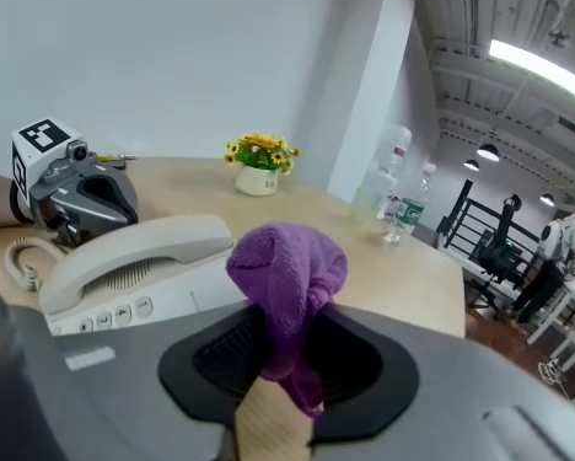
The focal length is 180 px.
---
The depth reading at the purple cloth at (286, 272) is 0.086 m.
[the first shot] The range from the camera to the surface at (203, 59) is 0.532 m.
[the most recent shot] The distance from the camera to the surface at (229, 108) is 0.725 m.
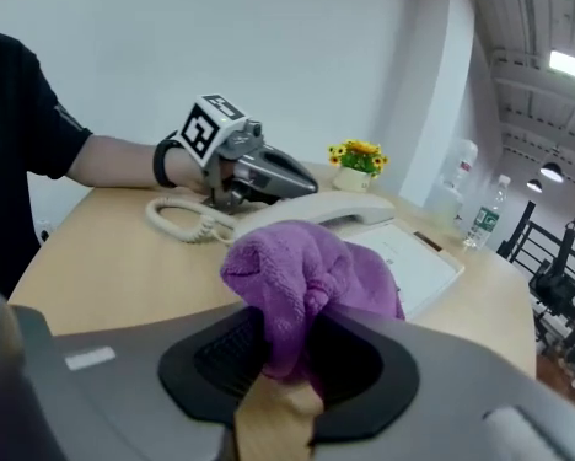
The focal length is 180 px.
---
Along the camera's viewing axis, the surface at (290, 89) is 0.707 m out.
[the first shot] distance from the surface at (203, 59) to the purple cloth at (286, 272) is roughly 0.899 m
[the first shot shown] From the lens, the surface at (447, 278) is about 0.363 m away.
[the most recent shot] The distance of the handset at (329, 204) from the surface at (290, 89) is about 0.806 m.
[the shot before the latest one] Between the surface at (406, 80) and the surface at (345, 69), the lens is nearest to the surface at (345, 69).
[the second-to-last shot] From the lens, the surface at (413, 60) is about 1.526 m away.
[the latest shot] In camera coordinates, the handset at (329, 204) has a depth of 0.191 m.
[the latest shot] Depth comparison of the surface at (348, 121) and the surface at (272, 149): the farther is the surface at (348, 121).
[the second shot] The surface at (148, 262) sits 0.163 m from the camera.
